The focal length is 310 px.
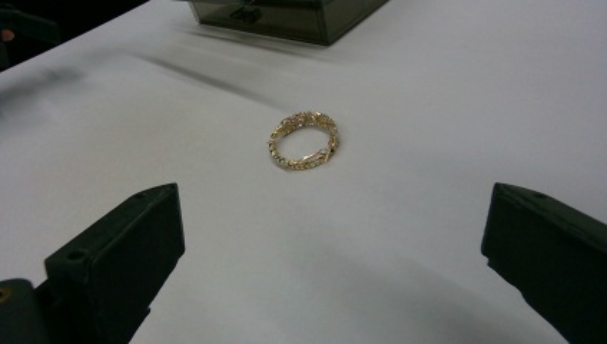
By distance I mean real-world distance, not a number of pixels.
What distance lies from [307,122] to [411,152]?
7.4 cm

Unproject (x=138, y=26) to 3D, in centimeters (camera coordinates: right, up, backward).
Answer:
(-26.4, 23.2, -49.4)

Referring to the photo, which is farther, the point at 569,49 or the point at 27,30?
the point at 27,30

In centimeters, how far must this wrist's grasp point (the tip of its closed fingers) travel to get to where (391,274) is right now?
4.9

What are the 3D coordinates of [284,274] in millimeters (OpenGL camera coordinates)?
(-9, -47, -141)

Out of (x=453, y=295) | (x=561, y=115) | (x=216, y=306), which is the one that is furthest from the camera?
(x=561, y=115)

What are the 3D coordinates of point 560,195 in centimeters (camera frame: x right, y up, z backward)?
(11.3, -1.1, -13.6)

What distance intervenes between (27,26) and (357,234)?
45.8 centimetres

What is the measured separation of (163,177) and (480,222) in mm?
190

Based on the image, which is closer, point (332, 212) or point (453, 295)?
point (453, 295)

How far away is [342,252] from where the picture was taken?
0.466 feet

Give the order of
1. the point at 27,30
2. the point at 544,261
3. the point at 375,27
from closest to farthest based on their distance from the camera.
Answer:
1. the point at 544,261
2. the point at 375,27
3. the point at 27,30

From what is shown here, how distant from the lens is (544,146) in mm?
155

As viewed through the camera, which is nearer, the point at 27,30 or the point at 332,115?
the point at 332,115

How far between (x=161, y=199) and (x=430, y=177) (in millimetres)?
130

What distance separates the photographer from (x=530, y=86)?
0.188m

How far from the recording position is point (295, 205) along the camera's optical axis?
0.549 feet

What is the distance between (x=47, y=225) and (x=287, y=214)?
0.167 m

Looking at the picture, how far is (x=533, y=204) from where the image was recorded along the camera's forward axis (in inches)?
2.87

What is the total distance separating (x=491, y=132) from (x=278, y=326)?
0.149 metres

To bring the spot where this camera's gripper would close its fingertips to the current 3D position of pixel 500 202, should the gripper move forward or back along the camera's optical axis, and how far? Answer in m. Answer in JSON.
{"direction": "back", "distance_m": 0.032}

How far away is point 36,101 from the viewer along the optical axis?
14.69 inches

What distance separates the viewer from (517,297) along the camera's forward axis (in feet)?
0.371

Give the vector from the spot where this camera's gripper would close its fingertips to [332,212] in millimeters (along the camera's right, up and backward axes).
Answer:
(6, -14, -46)

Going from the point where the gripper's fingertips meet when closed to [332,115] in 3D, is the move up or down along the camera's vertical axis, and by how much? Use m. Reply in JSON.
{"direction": "up", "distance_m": 0.045}

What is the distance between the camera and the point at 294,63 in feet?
0.922

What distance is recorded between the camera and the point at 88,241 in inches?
2.41
